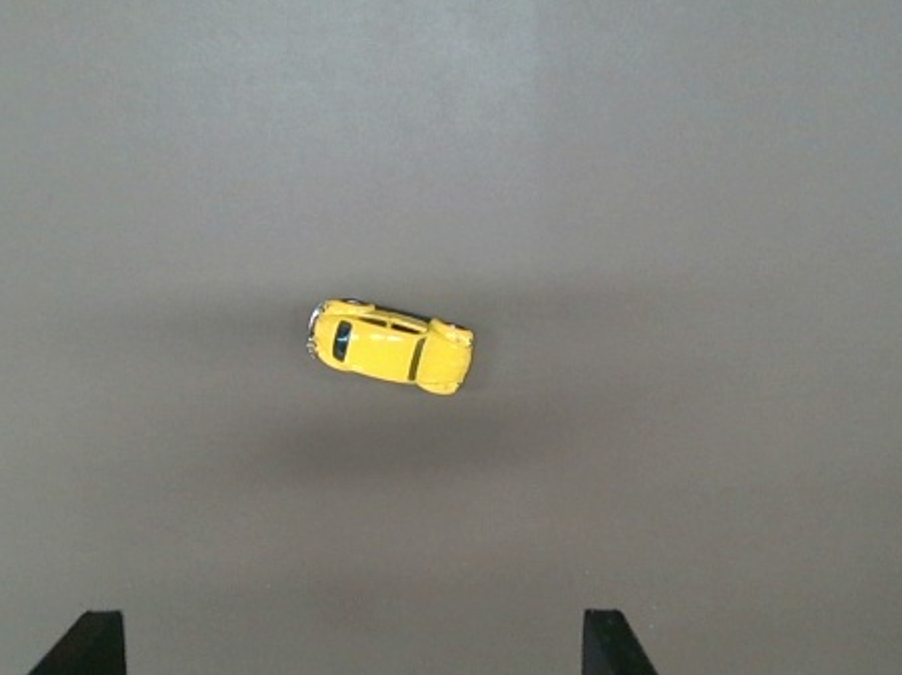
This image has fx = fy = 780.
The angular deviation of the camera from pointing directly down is 14°.
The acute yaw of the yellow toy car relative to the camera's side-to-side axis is 17°.
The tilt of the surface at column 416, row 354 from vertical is 74°.
